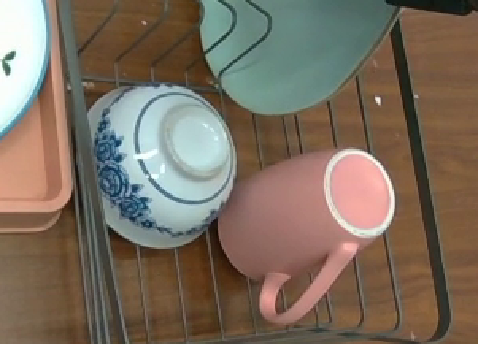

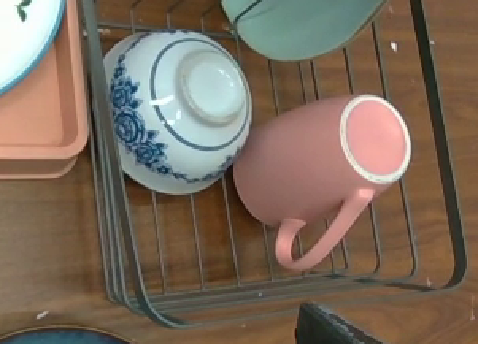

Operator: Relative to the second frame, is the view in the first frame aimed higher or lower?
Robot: higher
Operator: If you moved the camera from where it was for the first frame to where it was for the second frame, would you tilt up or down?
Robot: down
